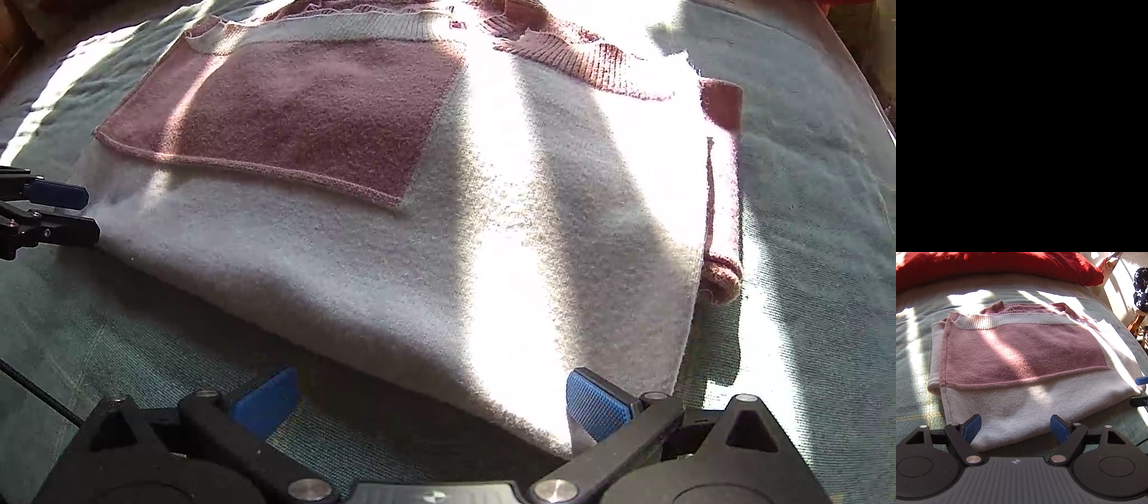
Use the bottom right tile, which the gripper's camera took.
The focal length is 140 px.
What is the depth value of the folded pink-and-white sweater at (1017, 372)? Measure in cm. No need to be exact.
21 cm or so.
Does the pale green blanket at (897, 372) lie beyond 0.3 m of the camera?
no
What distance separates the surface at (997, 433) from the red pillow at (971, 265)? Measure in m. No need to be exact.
Around 0.52 m, point to point.
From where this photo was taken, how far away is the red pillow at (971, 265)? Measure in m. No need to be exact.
That's 0.37 m.
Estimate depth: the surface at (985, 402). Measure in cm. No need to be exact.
About 18 cm from the camera.
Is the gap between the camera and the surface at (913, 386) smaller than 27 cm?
yes
